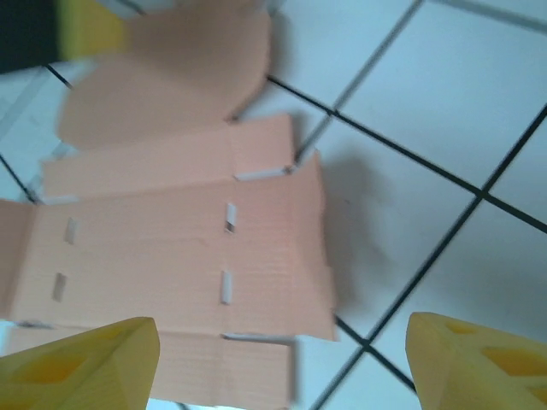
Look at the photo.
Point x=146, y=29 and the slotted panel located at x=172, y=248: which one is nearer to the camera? The slotted panel located at x=172, y=248
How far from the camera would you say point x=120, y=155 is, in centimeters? Approx. 27.8 cm
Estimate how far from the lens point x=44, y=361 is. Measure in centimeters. Approx. 7.0 cm
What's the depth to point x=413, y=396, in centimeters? Approx. 16.2 cm
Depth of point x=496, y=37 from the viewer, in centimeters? Approx. 19.6 cm
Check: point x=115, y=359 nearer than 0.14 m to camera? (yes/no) Yes
